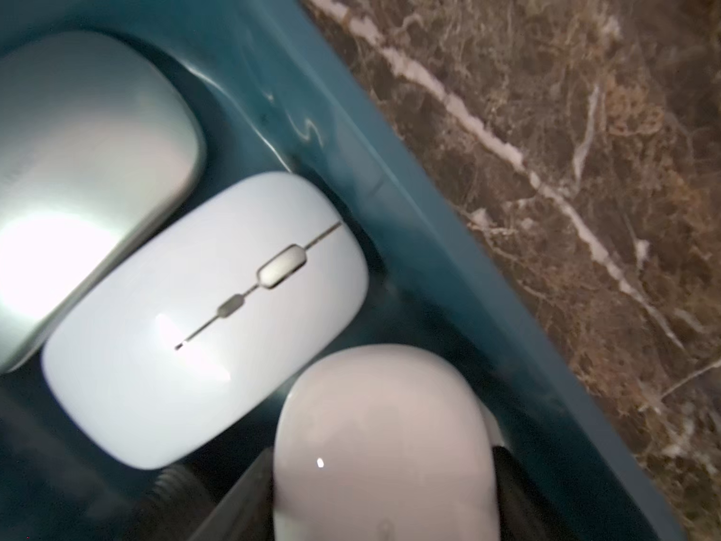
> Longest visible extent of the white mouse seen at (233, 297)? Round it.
roughly 11 cm
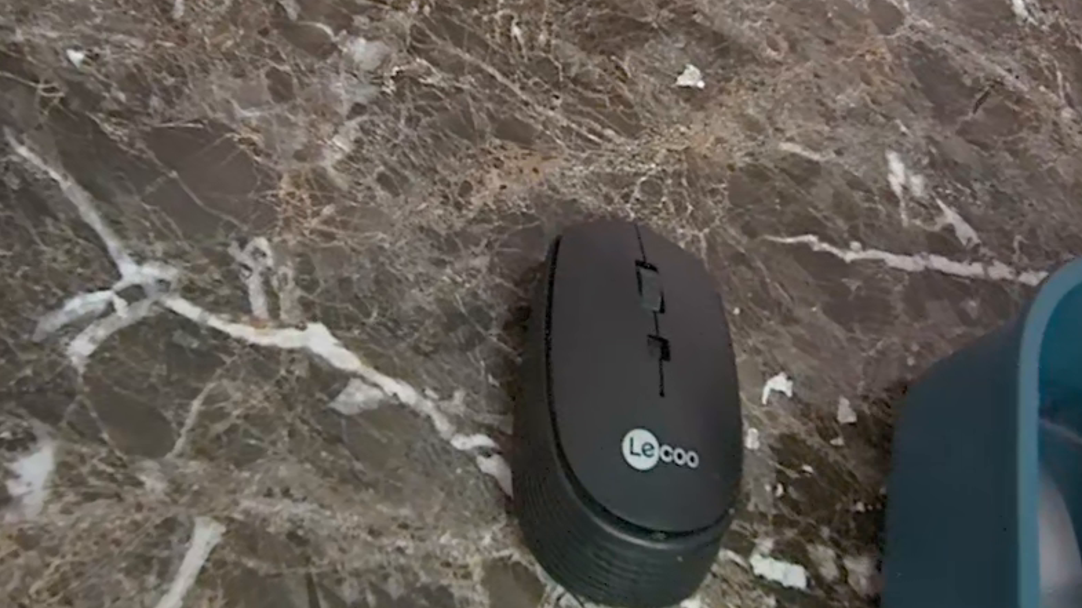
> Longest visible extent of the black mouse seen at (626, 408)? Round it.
roughly 9 cm
